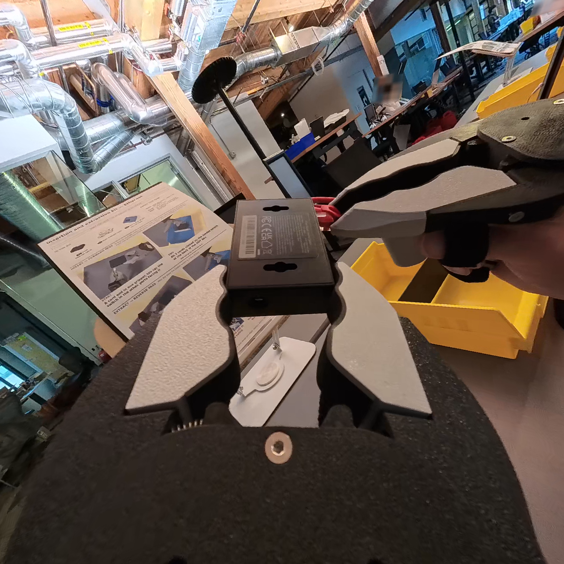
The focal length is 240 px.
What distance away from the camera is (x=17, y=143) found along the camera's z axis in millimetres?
1952

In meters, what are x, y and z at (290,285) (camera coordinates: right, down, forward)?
(0.004, 0.001, 0.113)

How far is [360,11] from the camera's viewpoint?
4.34 metres

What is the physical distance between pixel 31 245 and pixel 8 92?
420.4 centimetres

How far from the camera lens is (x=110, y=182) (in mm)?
3355

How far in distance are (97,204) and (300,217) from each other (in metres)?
3.34

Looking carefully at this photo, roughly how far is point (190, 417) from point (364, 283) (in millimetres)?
86

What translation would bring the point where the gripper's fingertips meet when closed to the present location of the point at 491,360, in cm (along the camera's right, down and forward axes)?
(28.4, 11.5, 17.6)

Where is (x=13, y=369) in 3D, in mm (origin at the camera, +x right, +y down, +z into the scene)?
(-5445, 1781, 4807)

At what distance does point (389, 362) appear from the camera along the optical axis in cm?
7.3

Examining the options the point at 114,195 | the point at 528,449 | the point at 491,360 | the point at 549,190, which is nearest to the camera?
the point at 549,190

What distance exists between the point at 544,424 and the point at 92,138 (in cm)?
387.9

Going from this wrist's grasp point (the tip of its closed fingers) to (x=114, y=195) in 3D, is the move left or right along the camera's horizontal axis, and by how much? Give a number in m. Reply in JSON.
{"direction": "left", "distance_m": 2.708}

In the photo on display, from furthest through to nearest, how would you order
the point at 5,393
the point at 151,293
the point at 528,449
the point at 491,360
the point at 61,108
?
the point at 5,393 → the point at 61,108 → the point at 151,293 → the point at 491,360 → the point at 528,449

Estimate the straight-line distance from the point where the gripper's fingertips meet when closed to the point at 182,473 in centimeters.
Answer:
11.0

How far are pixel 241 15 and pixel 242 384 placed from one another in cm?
473.5

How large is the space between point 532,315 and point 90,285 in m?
0.64

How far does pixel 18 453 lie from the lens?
3241mm

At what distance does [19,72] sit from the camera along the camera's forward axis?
1918 millimetres

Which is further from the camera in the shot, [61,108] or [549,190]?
[61,108]

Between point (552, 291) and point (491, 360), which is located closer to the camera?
point (552, 291)

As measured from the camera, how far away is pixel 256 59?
3.67 meters

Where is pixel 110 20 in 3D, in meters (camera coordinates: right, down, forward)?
(-1.599, -2.429, 2.199)

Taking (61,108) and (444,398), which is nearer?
(444,398)

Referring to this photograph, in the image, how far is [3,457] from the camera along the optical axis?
2.92 meters

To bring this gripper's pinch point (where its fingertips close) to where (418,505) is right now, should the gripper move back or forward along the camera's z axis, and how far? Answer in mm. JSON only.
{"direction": "back", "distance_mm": 102}

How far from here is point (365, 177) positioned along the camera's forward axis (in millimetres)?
162
